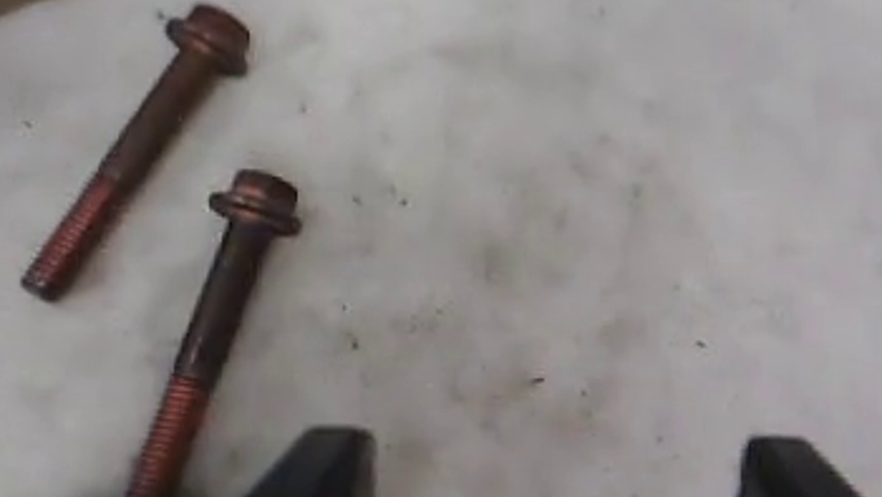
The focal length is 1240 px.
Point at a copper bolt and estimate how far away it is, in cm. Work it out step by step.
Location: (260, 203)
Opposite edges: (176, 493), (266, 172)
Apparent size = √((266 - 176)² + (493 - 172)²) = 333 px
Actual size ≈ 6.8 cm
Depth = focal length · actual size / apparent size = 1240 · 6.8 / 333 = 25.3 cm
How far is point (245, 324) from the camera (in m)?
0.27
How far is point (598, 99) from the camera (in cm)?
30.8
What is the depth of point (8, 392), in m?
0.26
